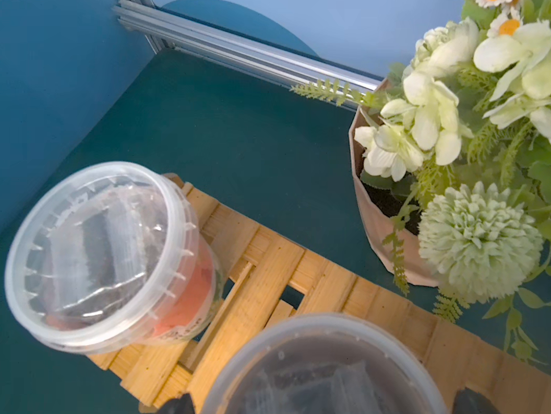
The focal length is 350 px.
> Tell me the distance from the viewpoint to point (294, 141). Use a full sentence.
The camera sees point (294, 141) at a depth of 57.2 cm.
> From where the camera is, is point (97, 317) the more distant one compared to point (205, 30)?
no
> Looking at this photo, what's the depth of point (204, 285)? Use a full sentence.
From the viewpoint of this photo, point (204, 285) is 16.3 cm away.
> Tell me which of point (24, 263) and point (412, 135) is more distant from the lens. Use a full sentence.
In this photo, of point (24, 263) and point (412, 135), the more distant one is point (412, 135).
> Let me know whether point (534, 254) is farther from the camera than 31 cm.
no
